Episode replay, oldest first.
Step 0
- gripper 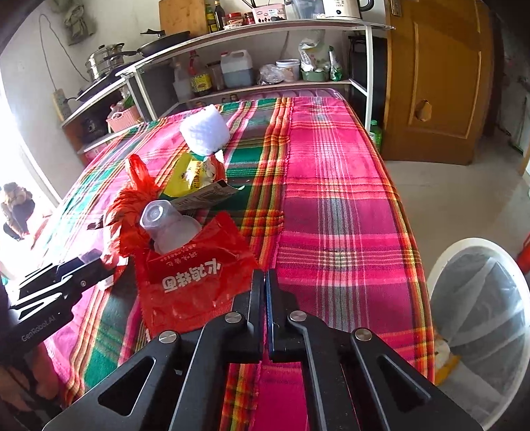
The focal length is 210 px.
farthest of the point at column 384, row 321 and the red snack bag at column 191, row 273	the red snack bag at column 191, row 273
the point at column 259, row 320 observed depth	8 centimeters
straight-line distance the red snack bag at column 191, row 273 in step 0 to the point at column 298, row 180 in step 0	13 centimeters
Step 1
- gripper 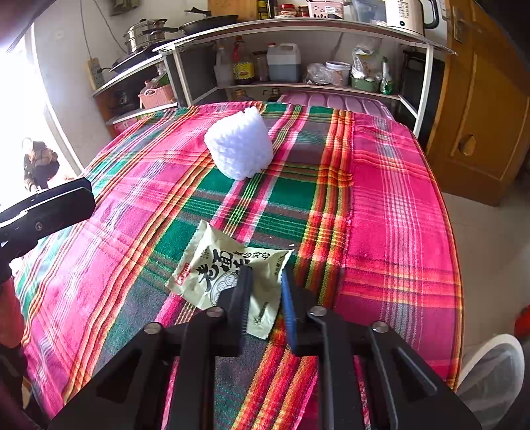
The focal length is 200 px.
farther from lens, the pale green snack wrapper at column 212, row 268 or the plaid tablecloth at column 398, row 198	the plaid tablecloth
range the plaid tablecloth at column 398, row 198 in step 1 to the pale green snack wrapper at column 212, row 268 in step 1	16 centimeters
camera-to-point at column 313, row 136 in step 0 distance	25 centimeters
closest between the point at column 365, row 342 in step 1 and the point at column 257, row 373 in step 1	the point at column 365, row 342 in step 1
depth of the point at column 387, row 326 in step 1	6 centimeters
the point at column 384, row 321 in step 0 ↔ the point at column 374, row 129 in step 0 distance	102 centimeters
